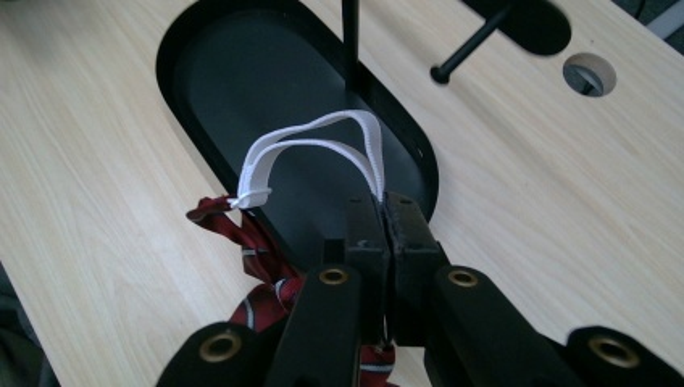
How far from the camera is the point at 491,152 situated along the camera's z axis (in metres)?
0.311

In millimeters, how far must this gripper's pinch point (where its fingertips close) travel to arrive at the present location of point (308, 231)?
186

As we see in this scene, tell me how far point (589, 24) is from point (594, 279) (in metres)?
0.252

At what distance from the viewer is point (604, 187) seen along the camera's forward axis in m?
0.299

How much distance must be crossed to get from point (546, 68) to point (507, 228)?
0.544 feet

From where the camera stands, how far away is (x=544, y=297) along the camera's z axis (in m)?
0.275

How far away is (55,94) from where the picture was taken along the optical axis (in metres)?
0.342

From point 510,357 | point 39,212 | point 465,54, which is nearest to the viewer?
point 510,357

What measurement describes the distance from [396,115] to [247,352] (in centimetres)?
28.0

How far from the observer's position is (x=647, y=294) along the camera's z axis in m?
0.274

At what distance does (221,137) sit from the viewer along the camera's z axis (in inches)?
12.62

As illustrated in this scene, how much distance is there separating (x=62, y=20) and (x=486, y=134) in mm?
449

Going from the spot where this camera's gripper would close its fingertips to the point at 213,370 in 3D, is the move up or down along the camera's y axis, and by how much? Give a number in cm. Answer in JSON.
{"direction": "down", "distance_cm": 1.9}

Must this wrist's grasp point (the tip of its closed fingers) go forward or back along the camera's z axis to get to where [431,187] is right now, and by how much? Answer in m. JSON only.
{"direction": "forward", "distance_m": 0.181}

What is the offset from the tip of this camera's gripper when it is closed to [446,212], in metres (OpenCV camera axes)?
(0.080, 0.009, 0.184)

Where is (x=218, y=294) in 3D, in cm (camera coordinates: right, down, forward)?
(-9.9, 8.2, 28.2)

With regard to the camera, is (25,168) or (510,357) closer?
(510,357)

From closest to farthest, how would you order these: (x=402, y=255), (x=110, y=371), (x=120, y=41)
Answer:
(x=402, y=255)
(x=110, y=371)
(x=120, y=41)

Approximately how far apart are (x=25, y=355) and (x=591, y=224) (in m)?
0.483

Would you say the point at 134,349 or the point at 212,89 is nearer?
the point at 134,349

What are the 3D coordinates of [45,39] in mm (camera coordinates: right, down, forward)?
(-307, -160, 362)

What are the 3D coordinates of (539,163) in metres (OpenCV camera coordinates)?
(0.174, -0.026, 0.307)

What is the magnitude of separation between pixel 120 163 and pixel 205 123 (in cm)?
8.5

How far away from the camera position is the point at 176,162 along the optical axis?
0.317 meters

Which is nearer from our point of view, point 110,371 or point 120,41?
point 110,371

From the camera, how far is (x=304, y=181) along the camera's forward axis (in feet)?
1.003

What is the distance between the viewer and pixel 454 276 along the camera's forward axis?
2.77 inches
